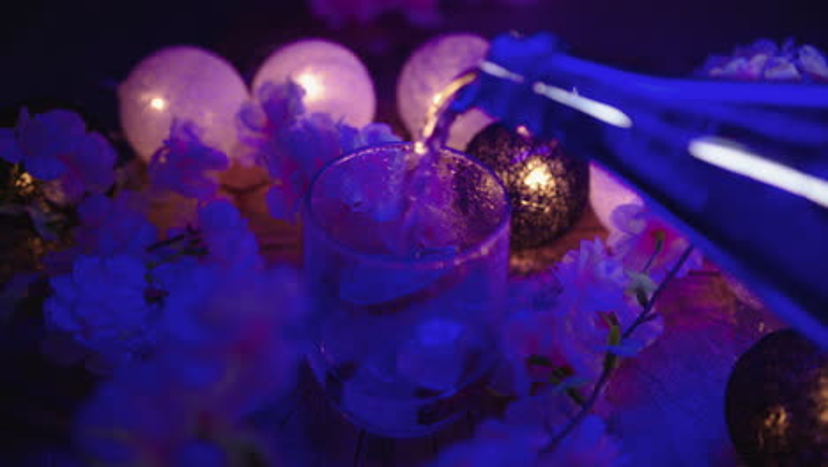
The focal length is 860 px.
### camera to the thin twig at pixel (611, 367) distance pls
12.7 inches, roughly.

### What's the distance from my viewpoint to the rattan decorative ball at pixel (535, 183)?
About 16.1 inches from the camera.

### Which sits in front relative to the camera, the clear glass tumbler or the illuminated glass sphere at pixel (181, 98)?
The clear glass tumbler sits closer.

### Estimate the distance between the camera and the glass base.
Maybe 13.0 inches.

### If I'm looking through this camera, how far away is the point at (57, 20)?
Somewhere near 25.5 inches.

### Of the point at (64, 299) and the point at (533, 222), which sits deeper in the scene?
The point at (533, 222), I'd say.

